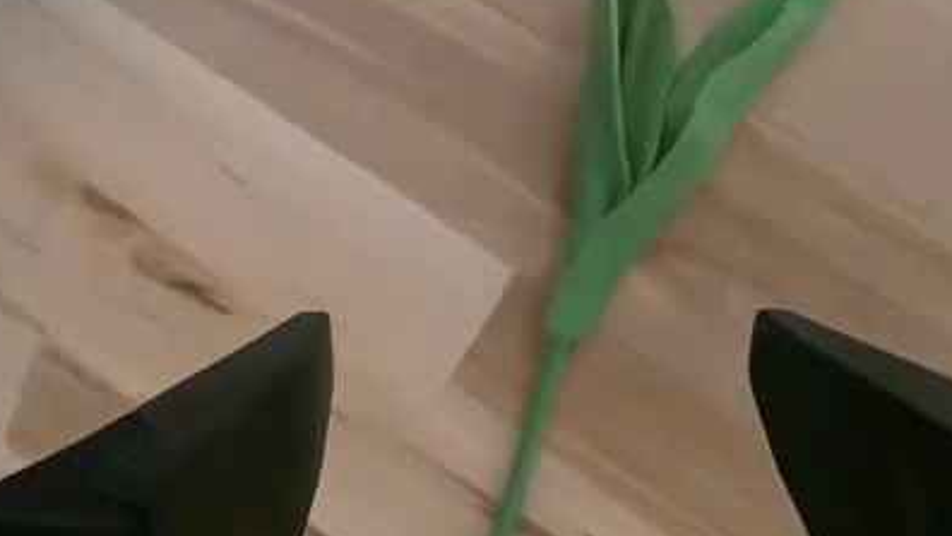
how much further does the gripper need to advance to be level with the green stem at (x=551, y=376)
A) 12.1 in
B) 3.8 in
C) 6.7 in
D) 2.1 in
D) 2.1 in
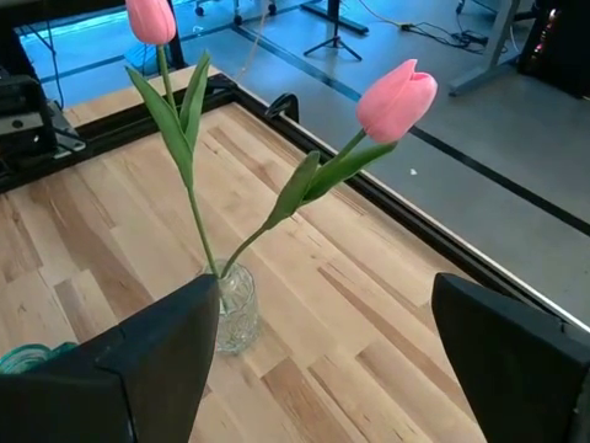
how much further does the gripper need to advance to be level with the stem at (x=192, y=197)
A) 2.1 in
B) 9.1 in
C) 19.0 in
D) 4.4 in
B) 9.1 in
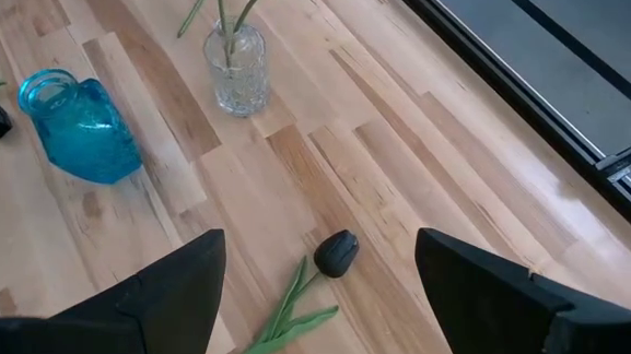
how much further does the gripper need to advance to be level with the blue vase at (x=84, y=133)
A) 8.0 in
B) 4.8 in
A) 8.0 in
